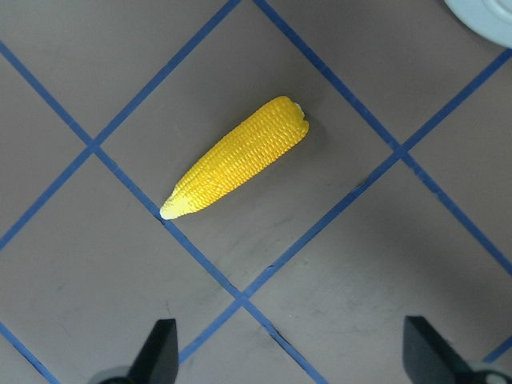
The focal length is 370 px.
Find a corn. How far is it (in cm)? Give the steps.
Position in the image: (276, 127)
Opposite edges: (161, 217), (300, 108)
Size in the image = √((300 − 161)² + (217 − 108)²) = 177 px
Actual size ≈ 18.1 cm
Distance = focal length × actual size / size in the image = 370 × 18.1 / 177 = 37.8 cm
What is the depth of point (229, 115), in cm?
40.0
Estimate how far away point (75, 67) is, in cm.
40.4
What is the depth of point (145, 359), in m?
0.12
